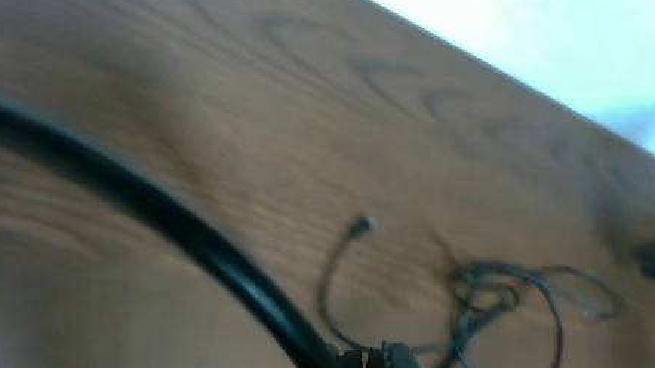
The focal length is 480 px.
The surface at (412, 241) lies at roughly 49cm from the camera.
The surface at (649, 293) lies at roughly 70cm from the camera.
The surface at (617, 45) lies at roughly 61cm from the camera.
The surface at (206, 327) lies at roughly 36cm from the camera.
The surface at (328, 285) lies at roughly 42cm from the camera.
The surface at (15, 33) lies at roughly 36cm from the camera.
